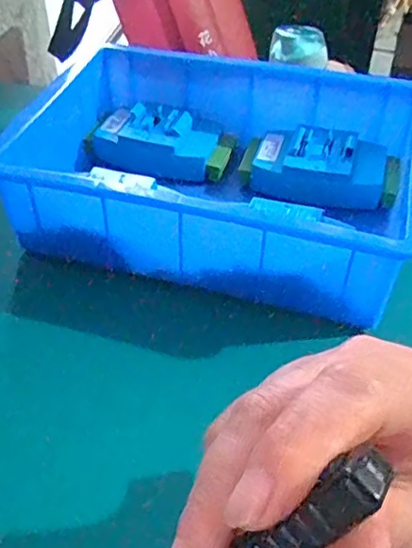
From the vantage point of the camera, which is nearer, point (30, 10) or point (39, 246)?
point (39, 246)

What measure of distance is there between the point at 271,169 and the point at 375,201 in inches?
3.31

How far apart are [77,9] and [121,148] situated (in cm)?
35.4

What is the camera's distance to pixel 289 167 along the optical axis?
474mm

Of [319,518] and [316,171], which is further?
[316,171]

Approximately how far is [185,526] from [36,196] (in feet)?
0.971

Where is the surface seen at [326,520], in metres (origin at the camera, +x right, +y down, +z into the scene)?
(0.026, 0.054, 0.132)

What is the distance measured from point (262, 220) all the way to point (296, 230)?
0.068 feet

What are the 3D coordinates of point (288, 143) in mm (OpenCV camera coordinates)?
(69, -110, 509)

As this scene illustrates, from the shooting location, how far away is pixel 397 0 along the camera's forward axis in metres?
2.175

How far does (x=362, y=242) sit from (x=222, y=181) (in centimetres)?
18.8

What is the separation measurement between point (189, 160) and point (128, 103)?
3.46 inches

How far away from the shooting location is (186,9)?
0.569 m

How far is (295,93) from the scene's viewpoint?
499 millimetres

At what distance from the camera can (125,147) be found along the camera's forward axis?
506mm

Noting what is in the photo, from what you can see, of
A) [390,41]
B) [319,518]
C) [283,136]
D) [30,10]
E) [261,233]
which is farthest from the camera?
[390,41]

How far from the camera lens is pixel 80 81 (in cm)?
52.6

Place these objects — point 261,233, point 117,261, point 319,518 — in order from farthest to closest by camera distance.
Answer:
point 117,261, point 261,233, point 319,518

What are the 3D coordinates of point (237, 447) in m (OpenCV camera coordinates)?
(0.008, 0.047, 0.161)

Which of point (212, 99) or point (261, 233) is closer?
point (261, 233)

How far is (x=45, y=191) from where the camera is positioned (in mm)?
397

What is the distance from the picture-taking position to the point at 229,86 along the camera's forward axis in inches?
20.02

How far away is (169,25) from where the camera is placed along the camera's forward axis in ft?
1.864
